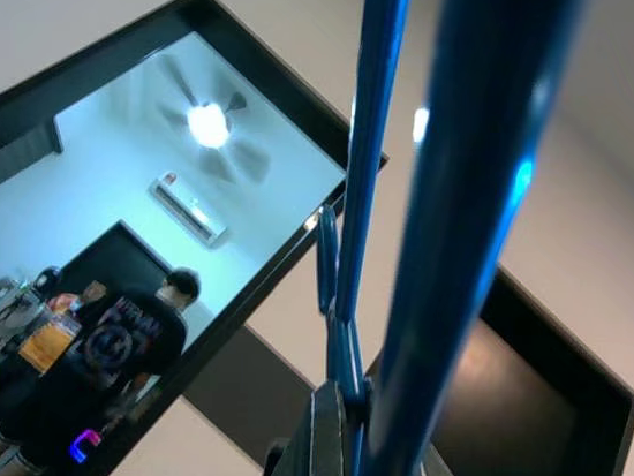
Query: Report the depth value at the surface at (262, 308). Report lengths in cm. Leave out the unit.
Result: 121.4
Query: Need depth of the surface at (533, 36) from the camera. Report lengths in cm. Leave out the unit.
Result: 4.6
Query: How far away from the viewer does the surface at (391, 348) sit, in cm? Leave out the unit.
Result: 7.6
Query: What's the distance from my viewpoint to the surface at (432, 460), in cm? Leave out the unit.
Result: 8.9
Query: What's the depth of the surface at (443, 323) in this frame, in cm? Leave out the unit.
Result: 6.6
